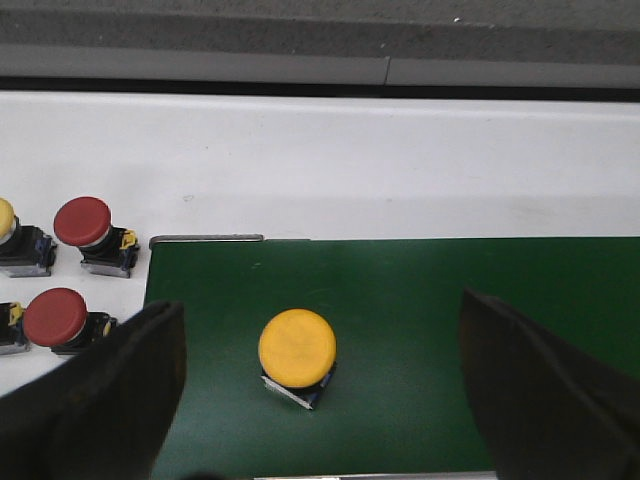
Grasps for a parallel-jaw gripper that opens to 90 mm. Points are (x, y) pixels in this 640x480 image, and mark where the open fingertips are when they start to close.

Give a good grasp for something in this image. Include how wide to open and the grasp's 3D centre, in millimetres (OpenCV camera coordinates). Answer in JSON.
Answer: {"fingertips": [[61, 264], [132, 214]], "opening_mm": 60, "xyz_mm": [-165, 15, 364]}

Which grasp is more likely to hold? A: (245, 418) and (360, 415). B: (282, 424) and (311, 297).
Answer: B

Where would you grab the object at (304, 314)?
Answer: [[243, 361], [352, 350]]

